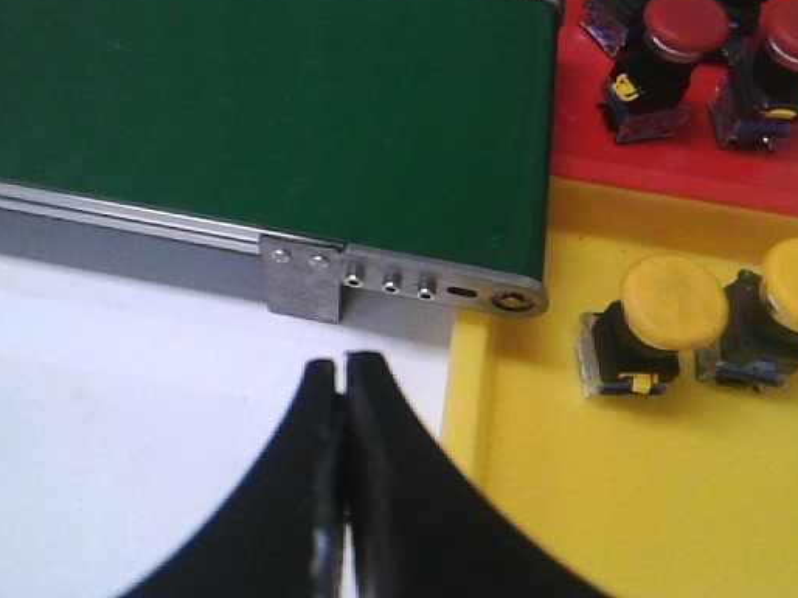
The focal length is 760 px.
[request] How big is the gap between the gripper tips and the yellow button @ (676, 306)?
[reply] About 19.8 cm straight-line.
[request] Do I correct left or right to get aligned with the yellow tray @ (696, 490)?
[reply] Right!
[request] Should the jaws be shifted right to match up with the red tray @ (794, 179)?
[reply] yes
[request] If we only count the gripper's forward direction, how far is the red tray @ (794, 179) from the fingertips?
[reply] The red tray @ (794, 179): 28.1 cm.
[request] Estimate how far the metal bracket @ (303, 275) sits to the left or right of the gripper tips.
[reply] Maybe 1.9 cm left.
[request] In the gripper's own coordinates, how far up or down is the yellow tray @ (696, 490) from its approach axis?
[reply] 14.8 cm down.
[request] find the forward offset of the metal bracket @ (303, 275) from the fingertips along the gripper's axis
[reply] I'd say 18.8 cm.
